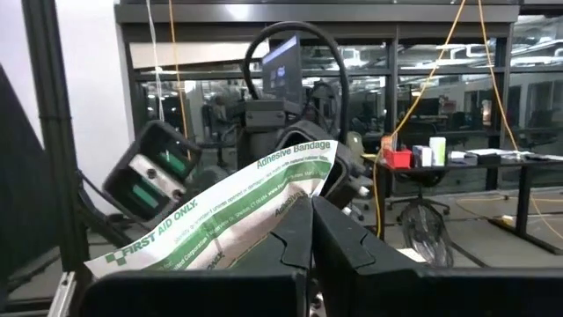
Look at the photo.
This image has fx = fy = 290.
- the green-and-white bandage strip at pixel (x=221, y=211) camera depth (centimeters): 11
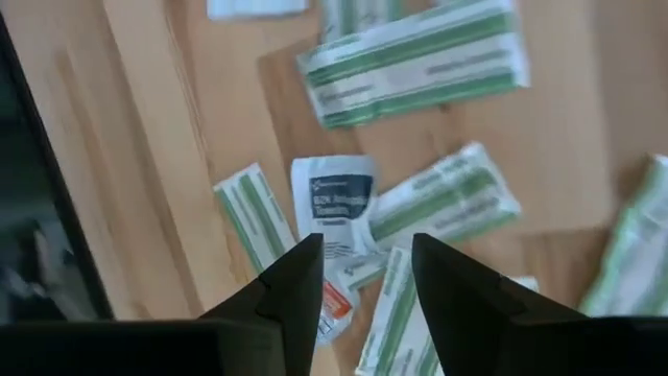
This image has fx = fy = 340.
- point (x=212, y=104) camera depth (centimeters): 18
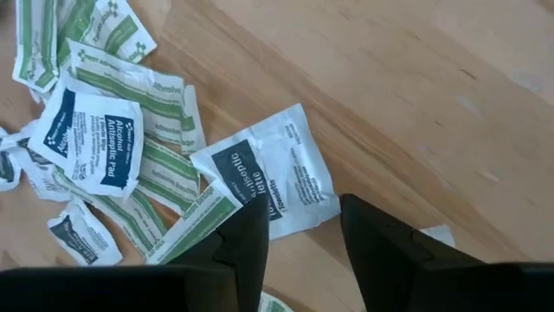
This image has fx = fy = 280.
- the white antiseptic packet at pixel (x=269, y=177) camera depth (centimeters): 12
